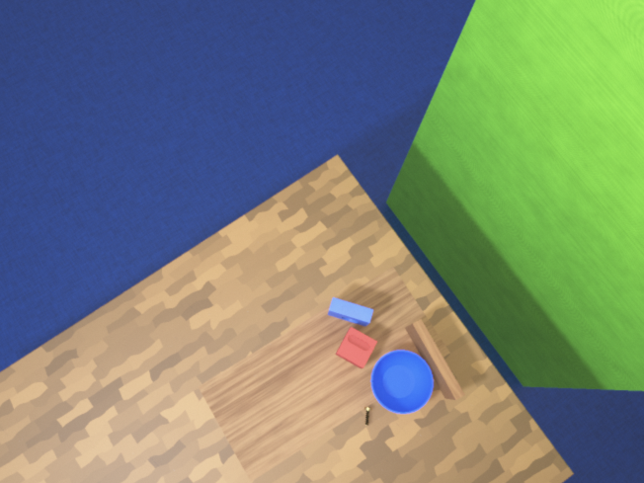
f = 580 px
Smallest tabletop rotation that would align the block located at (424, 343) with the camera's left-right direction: 62 degrees
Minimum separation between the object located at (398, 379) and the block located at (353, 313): 6.8 centimetres
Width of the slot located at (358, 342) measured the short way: 1.6 centimetres
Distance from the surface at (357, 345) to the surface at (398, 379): 12.1 centimetres
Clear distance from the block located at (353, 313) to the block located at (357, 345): 1.5 centimetres
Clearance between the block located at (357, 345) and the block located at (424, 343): 7.2 centimetres
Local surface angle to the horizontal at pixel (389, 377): 3 degrees
